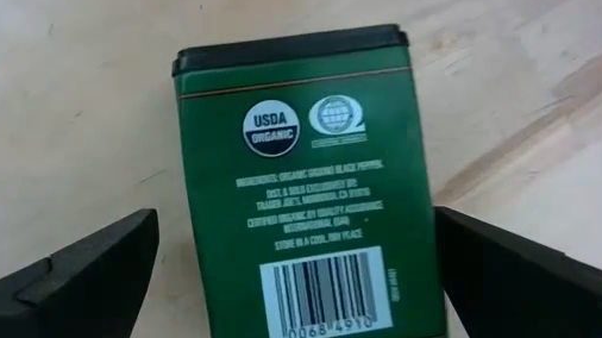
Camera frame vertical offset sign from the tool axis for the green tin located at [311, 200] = up
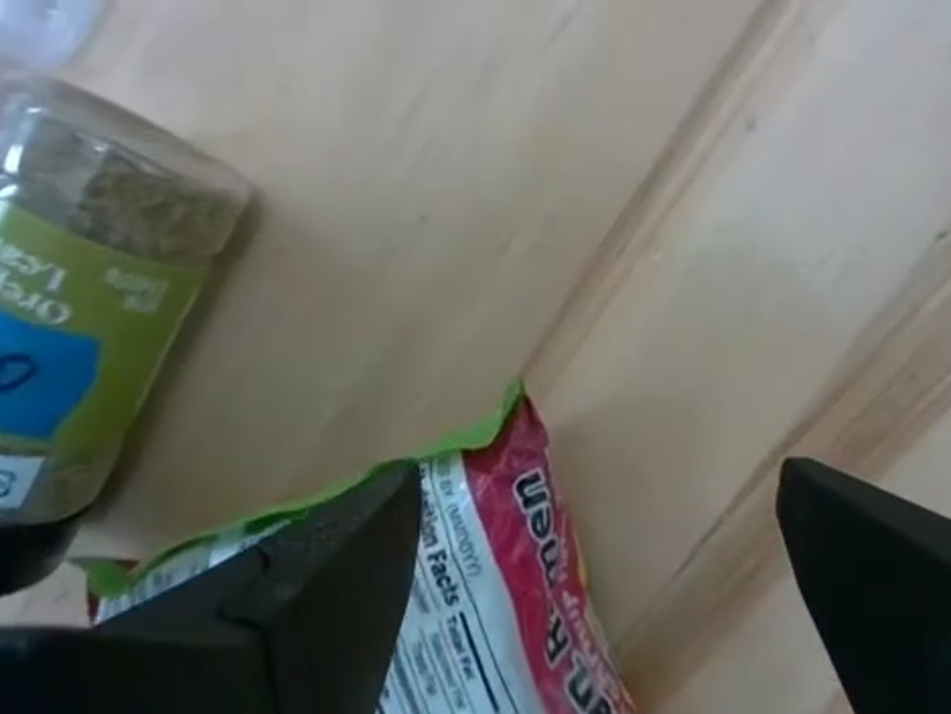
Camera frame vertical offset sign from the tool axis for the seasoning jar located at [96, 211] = up
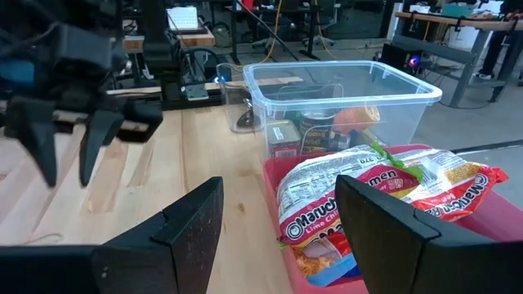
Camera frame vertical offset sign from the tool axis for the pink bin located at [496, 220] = down
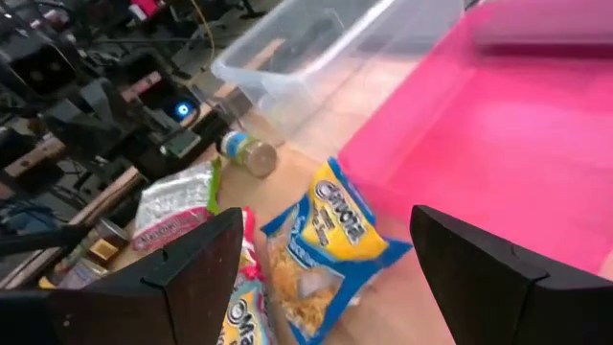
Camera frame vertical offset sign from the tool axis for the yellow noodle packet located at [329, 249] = down
